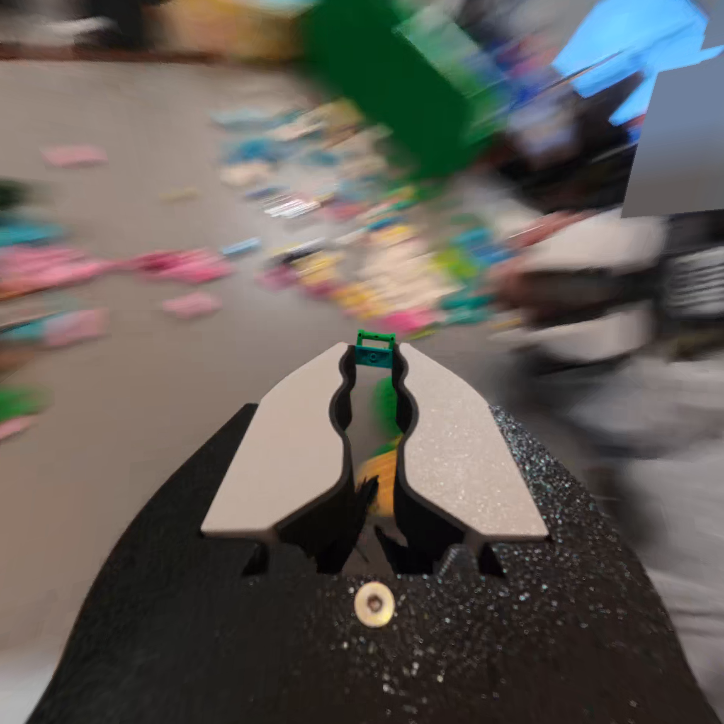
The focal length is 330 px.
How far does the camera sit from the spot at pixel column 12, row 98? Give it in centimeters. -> 23.9
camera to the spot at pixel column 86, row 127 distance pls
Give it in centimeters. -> 25.5
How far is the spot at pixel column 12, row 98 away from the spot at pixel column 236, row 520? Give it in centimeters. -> 34.4
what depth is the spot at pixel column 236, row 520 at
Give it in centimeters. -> 6.5
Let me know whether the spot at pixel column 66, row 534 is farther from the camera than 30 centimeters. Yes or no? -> No.
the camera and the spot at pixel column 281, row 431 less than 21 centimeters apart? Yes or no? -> Yes.
